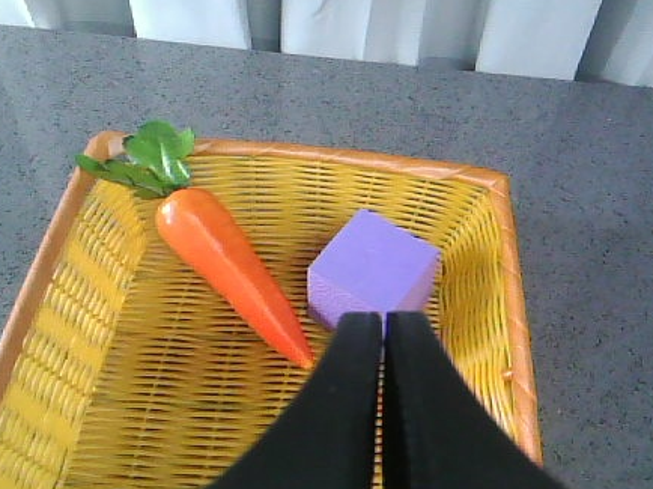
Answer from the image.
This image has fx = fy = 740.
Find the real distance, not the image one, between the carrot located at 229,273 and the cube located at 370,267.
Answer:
8.9 centimeters
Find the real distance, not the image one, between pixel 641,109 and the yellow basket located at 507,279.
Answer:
30.2 centimeters
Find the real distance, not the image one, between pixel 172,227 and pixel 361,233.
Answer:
11.9 centimeters
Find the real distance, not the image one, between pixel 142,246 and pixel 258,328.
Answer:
10.9 centimeters
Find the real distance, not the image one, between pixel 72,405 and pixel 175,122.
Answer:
25.2 centimeters
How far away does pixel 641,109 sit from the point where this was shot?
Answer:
66.0 centimeters
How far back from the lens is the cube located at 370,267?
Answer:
45.7 centimeters
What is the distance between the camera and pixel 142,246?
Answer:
52.2 centimeters
